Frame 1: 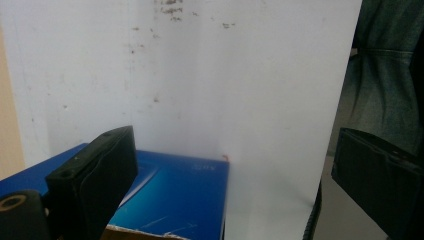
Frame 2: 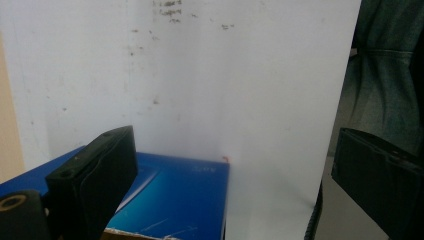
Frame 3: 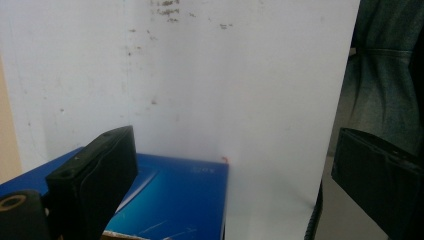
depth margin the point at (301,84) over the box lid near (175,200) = 0.052 meters.
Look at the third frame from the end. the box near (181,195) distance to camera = 0.246 meters.
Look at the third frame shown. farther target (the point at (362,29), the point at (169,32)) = The point at (362,29).
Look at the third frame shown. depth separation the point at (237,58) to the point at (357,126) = 0.101 meters.
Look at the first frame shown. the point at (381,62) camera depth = 0.385 meters.
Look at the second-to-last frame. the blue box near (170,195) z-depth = 0.247 meters.
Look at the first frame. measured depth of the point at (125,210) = 0.213 meters.
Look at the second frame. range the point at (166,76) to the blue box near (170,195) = 0.164 meters.
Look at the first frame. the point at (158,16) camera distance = 0.294 meters.
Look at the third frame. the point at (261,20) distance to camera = 0.277 meters.
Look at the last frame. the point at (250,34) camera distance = 0.282 meters.
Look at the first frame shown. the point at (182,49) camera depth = 0.301 meters.
